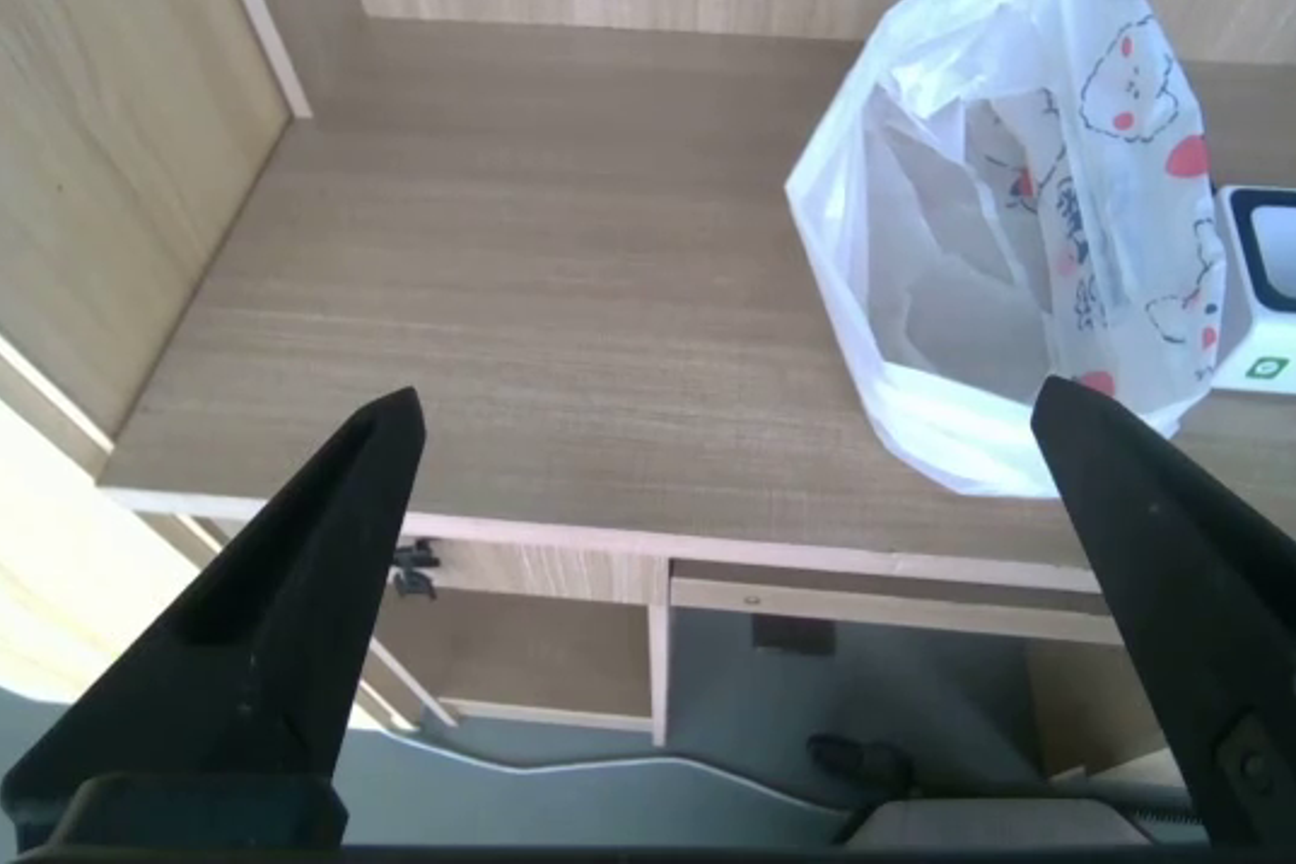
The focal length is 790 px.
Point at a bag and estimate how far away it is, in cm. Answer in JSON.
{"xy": [997, 187], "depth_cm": 54.4}
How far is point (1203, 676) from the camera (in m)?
0.087
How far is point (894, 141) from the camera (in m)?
0.551
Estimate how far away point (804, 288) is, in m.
0.506
